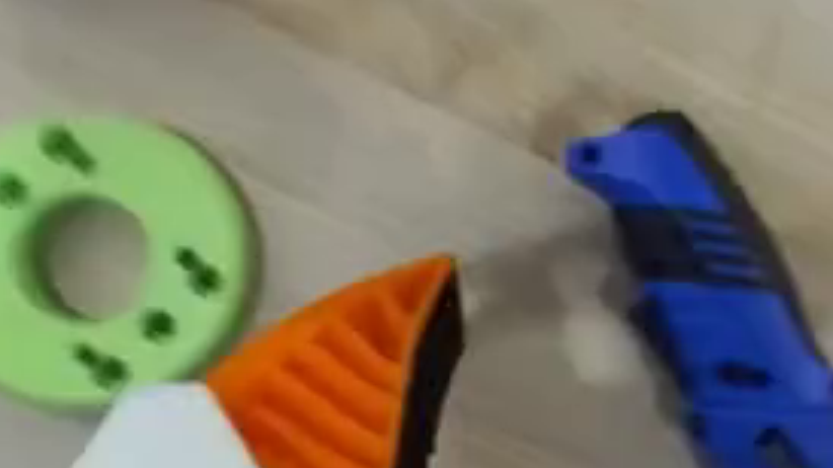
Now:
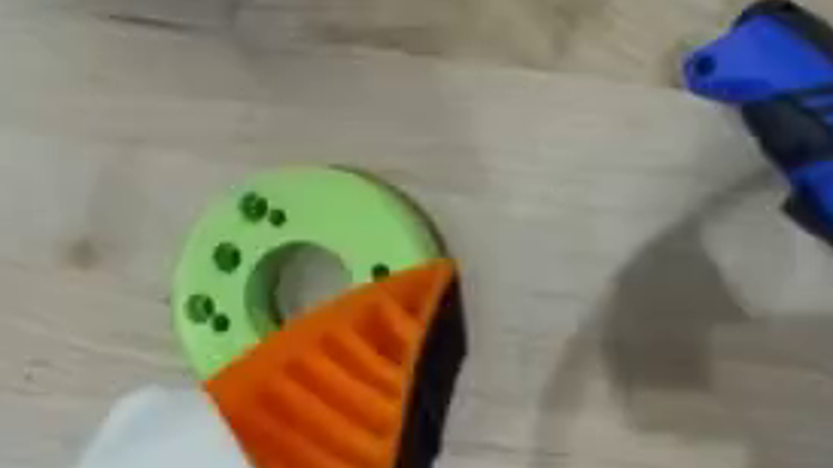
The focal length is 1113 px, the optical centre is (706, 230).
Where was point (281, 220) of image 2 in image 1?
[87, 167]
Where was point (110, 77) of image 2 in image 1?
out of view
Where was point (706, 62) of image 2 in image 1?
[593, 152]
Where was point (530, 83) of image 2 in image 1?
[403, 107]
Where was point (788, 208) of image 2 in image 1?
[632, 315]
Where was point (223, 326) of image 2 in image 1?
out of view
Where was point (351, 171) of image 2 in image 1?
[182, 138]
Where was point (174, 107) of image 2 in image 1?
out of view
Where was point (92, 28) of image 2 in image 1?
out of view
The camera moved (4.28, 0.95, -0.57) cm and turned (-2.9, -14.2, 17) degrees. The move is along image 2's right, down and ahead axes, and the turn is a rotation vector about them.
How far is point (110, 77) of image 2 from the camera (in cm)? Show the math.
In image 1: out of view, so can't triangulate
Depth by eye: about 39.7 cm
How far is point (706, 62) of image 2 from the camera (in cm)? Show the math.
In image 1: (593, 152)
Lens distortion: small
Without the rotation = (593, 152) rotated by (2.9, 14.2, -17) degrees = (840, 91)
Parallax in x = 840 - 706 = 134 px
Pixels from centre = 840 - 706 = 134 px
Depth = (focal length * move right - pixels from centre * move ahead) / parallax = (1113 * 4.28 - 134 * (-0.57)) / 134 = (4763.64 - (-76.38)) / 134 = 4840.02 / 134 = 36.1 cm
